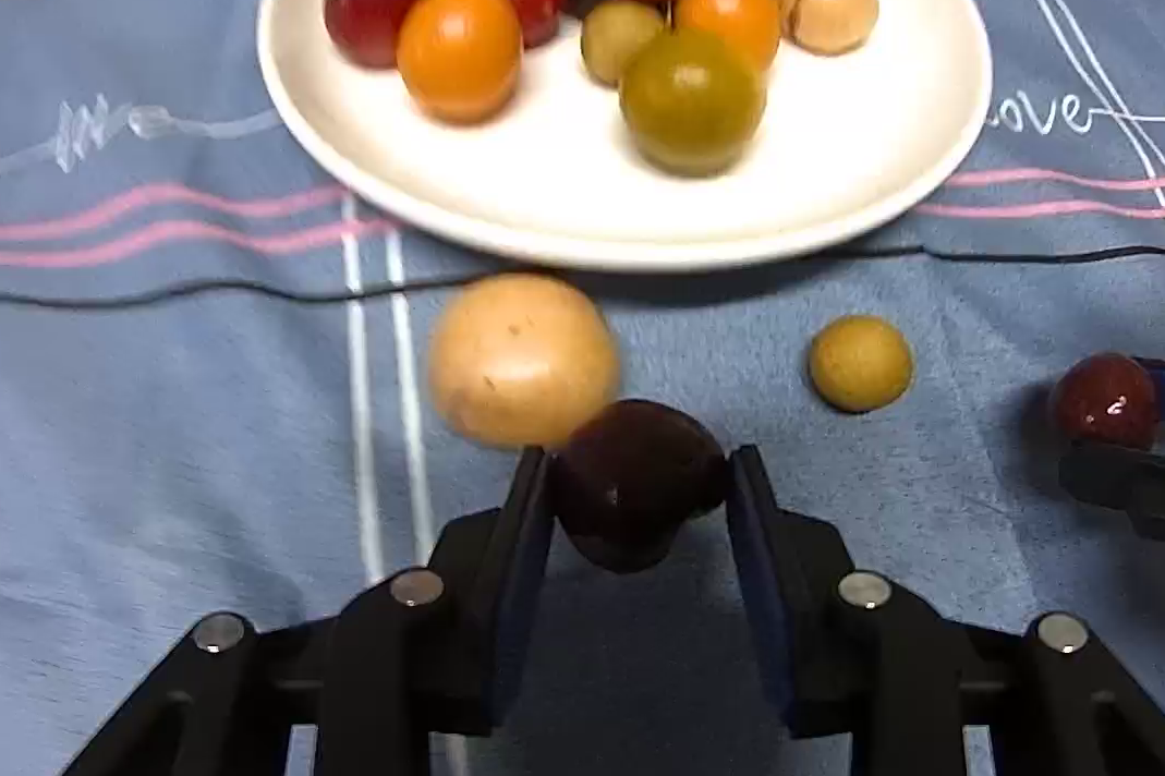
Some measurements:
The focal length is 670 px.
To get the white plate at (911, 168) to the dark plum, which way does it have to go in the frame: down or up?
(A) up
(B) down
B

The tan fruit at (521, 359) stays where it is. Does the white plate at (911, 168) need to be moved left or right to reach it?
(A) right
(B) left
B

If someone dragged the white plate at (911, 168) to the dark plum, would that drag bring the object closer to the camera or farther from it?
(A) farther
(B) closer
B

